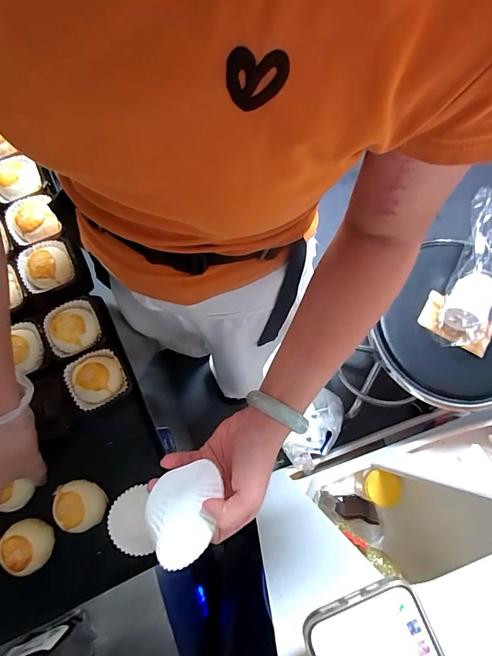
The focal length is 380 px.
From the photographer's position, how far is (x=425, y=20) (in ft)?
0.470

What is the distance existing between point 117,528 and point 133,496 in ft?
0.120

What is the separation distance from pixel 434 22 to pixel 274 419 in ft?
0.892

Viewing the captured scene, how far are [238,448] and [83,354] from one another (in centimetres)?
27.3

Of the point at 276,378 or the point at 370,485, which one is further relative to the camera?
the point at 370,485

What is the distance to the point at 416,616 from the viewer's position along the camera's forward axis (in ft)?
0.808

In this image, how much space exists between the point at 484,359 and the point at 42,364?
0.806 metres

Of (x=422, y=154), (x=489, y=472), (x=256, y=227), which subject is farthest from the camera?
(x=489, y=472)

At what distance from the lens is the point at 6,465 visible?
1.343 ft

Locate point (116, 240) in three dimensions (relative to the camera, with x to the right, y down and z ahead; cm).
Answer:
(-12.7, -8.6, 37.5)

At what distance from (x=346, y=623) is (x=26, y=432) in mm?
356

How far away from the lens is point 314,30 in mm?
150

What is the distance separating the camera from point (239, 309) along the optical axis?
0.473m

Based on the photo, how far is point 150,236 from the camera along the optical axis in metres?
0.317

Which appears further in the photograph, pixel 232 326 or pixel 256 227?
pixel 232 326

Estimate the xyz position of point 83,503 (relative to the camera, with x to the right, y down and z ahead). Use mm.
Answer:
(-187, 203, 442)

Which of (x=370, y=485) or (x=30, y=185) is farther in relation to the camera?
(x=370, y=485)

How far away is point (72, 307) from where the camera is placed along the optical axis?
0.504m

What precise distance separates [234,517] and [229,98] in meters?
0.280

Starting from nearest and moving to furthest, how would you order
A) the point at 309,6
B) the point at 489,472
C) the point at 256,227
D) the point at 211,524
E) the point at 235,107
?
the point at 309,6 → the point at 235,107 → the point at 256,227 → the point at 211,524 → the point at 489,472

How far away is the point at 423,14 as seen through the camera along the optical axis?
14.2 centimetres

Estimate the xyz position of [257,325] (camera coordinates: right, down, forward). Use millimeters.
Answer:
(16, -3, 538)

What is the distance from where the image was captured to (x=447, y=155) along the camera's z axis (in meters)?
0.201
